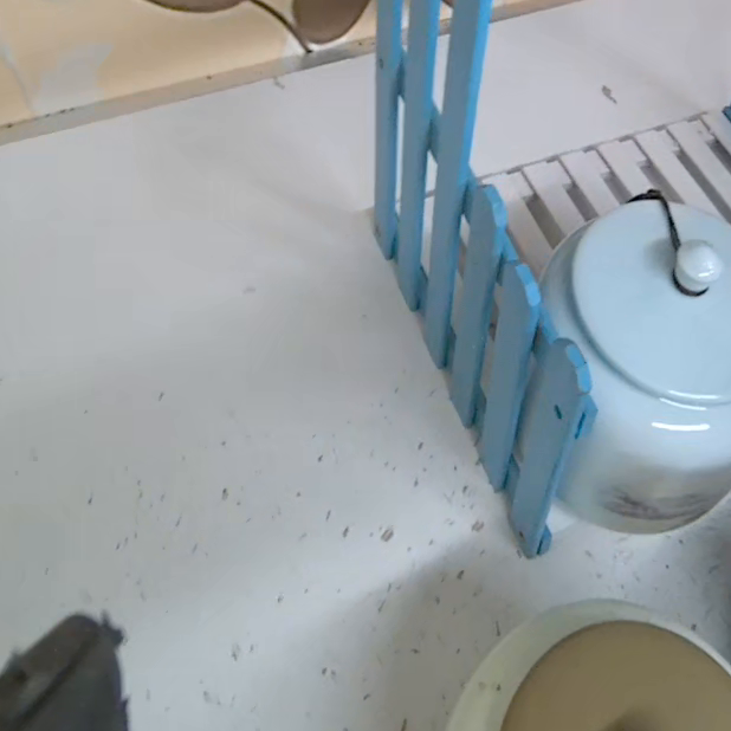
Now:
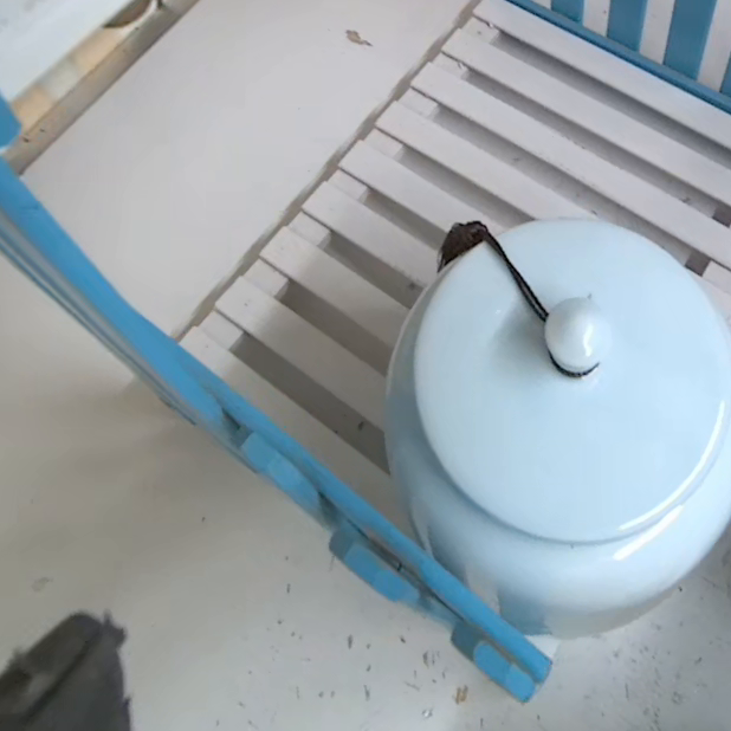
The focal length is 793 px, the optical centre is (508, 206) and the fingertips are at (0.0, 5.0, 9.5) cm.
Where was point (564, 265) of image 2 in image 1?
[706, 228]
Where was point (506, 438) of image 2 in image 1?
[622, 303]
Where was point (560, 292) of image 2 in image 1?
[697, 235]
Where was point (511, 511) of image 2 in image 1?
[606, 344]
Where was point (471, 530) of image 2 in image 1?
[572, 344]
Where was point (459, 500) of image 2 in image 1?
[574, 323]
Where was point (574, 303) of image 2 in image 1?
[705, 243]
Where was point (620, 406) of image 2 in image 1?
[706, 325]
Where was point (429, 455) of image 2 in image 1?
[568, 289]
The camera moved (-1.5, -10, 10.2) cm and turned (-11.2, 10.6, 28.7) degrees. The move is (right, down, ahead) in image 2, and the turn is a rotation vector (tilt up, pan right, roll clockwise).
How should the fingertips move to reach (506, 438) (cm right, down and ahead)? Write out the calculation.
Same point in image 1: (622, 303)
Lens distortion: small
With the camera's turn undone = (622, 303) rotated by (11.2, -10.6, -28.7) degrees = (474, 123)
Disparity in y = 123 - 438 = -315 px
Pixels from centre = 123 - 206 = -83 px
Depth = (focal length * move down - pixels from centre * move ahead) / disparity = (793 * (-10) - (-83) * 10.2) / (-315) = (-7930 - (-846.6)) / (-315) = -7083.4 / (-315) = 22.5 cm
Right of the camera ~ -0.1 cm
Down from the camera ~ 6.2 cm
Offset = (right, down, depth) - fingertips = (-0.1, 6.2, 22.5) - (0.0, 5.0, 9.5) = (-0.1, 1.2, 13.0) cm
Between the fingers? no
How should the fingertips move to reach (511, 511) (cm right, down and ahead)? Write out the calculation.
Same point in image 1: (606, 344)
Lens distortion: small
With the camera's turn undone = (606, 344) rotated by (11.2, -10.6, -28.7) degrees = (479, 166)
Disparity in y = 166 - 511 = -345 px
Pixels from centre = 166 - 206 = -40 px
Depth = (focal length * move down - pixels from centre * move ahead) / disparity = (793 * (-10) - (-40) * 10.2) / (-345) = (-7930 - (-408)) / (-345) = -7522 / (-345) = 21.8 cm
Right of the camera ~ 0.1 cm
Down from the camera ~ 7.9 cm
Offset = (right, down, depth) - fingertips = (0.1, 7.9, 21.8) - (0.0, 5.0, 9.5) = (0.1, 2.9, 12.3) cm
Between the fingers? no
